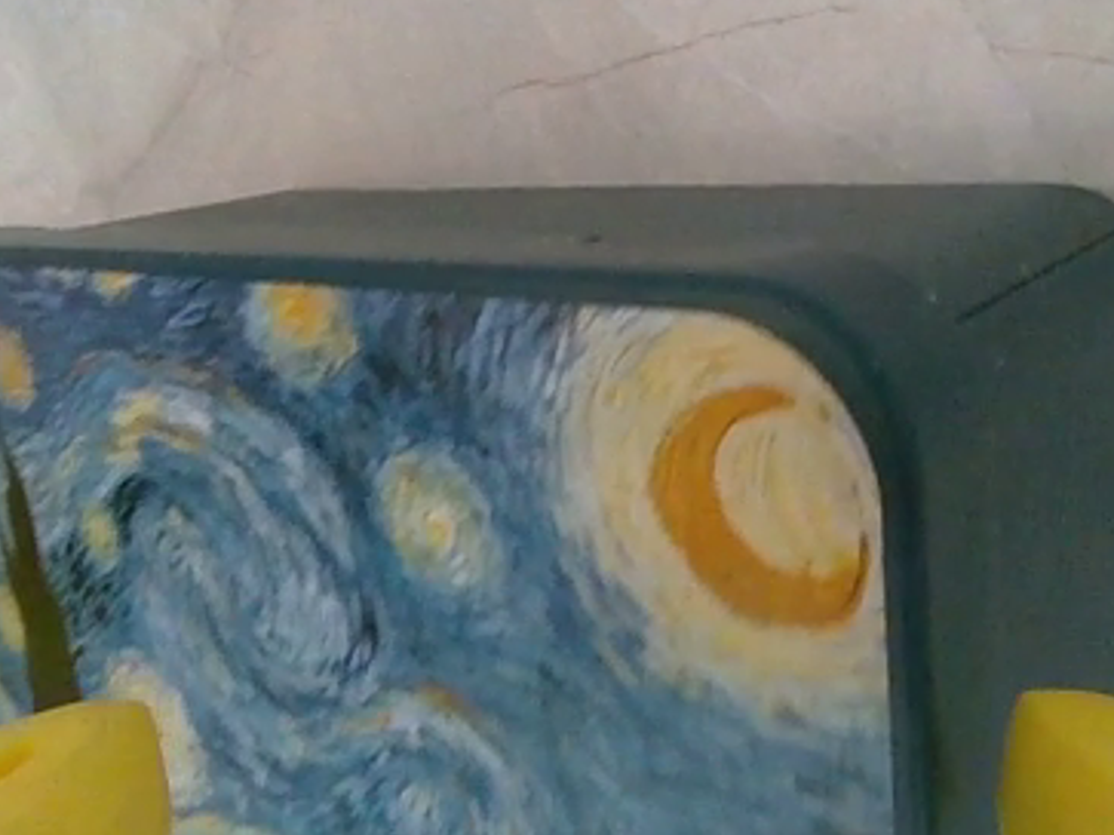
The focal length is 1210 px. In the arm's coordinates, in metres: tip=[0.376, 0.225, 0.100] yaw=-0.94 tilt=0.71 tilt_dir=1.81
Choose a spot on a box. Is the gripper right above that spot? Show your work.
Box: pixel (1026, 486)
Going straight down, the gripper lands at: (677, 687)
Gap right in the image ≈ 0.021 m
Gap up in the image ≈ 0.015 m
Image right, in the arm's axes = (cos(yaw), sin(yaw)) = (cos(-0.94), sin(-0.94)) = (0.590, -0.808)
Image up, in the arm's axes = (-sin(yaw), cos(yaw)) = (0.808, 0.590)
Move = gap right · image right + gap up · image up = 0.021 · (0.590, -0.808) + 0.015 · (0.808, 0.590) = (0.025, -0.008) m
New position = tip + move = (0.376, 0.225) + (0.025, -0.008) = (0.401, 0.217) m
Length of the move = √(0.025² + (-0.008)²) = 0.026 m
Lined up (within 0.02 m)? 0.026 ≥ 0.02, so no
